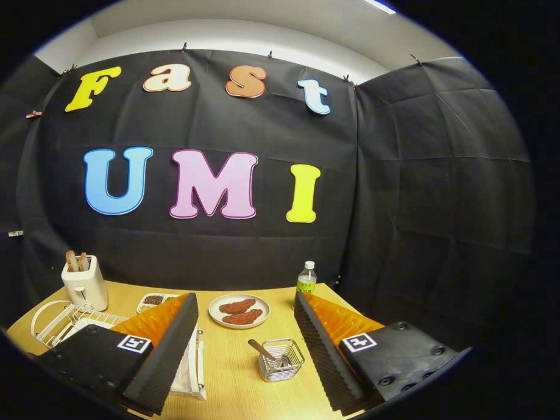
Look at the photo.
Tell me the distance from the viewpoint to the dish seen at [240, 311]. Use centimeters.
approx. 55 cm
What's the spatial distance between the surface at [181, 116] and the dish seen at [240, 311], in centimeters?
approx. 88 cm
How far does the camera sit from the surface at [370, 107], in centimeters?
approx. 97 cm
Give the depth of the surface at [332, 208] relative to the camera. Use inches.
approx. 39 in
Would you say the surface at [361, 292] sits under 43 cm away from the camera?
no
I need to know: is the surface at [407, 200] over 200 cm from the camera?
no
